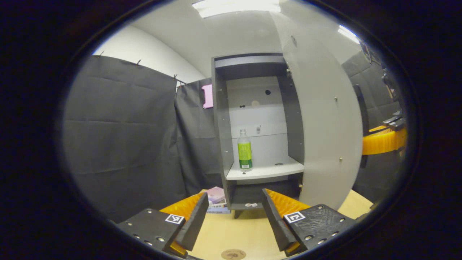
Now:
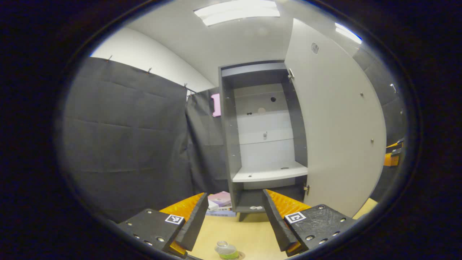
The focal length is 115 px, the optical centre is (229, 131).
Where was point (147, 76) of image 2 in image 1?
[135, 68]
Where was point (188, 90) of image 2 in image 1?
[178, 81]
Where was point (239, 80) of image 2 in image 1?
[232, 71]
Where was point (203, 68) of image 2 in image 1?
[194, 58]
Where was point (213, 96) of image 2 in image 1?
[204, 87]
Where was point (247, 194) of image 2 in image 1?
[240, 190]
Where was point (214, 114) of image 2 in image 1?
[205, 105]
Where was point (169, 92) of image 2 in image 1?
[158, 83]
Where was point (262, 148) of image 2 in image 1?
[255, 142]
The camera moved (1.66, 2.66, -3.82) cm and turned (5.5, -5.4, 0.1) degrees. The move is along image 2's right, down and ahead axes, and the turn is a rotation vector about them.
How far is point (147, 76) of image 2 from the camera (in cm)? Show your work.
Match in image 1: (135, 68)
Lens distortion: too large to triangulate
Depth ~ 86.2 cm
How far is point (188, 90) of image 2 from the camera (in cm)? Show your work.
Match in image 1: (178, 81)
Lens distortion: too large to triangulate
Depth ~ 151.2 cm
